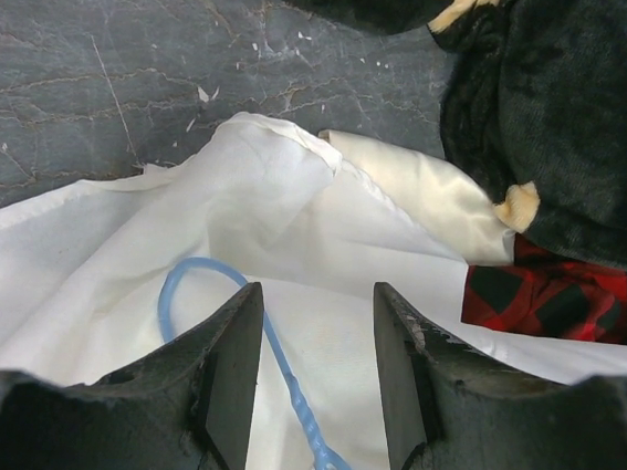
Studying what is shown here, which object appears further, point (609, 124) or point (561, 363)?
point (609, 124)

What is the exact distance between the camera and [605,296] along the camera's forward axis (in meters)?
0.308

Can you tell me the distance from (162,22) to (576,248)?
1.007ft

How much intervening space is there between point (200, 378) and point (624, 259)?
33.0 centimetres

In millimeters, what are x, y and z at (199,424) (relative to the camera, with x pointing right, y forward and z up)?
(-19, 72, -32)

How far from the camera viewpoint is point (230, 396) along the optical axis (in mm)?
95

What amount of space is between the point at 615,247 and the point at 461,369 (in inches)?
11.45

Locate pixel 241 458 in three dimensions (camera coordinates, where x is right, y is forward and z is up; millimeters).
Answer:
(-18, 107, -56)

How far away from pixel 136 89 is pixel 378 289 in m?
0.155

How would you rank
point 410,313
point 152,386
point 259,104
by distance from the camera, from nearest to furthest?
point 152,386
point 410,313
point 259,104

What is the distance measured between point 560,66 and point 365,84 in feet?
0.408

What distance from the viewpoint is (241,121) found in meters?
0.183

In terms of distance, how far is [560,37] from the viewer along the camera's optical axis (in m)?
0.274

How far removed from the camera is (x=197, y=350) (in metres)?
0.090

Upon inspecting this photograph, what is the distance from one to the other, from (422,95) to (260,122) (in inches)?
6.80

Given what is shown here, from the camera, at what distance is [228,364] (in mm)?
94

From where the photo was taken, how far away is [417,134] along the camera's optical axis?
1.024 ft

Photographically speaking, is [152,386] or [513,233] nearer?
[152,386]

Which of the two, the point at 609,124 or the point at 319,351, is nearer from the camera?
the point at 319,351

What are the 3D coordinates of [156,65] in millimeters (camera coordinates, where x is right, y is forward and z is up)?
(-77, 213, 83)

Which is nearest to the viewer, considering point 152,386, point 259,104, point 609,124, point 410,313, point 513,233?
point 152,386

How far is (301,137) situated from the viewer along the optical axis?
185mm

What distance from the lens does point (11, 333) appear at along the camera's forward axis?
0.600 feet
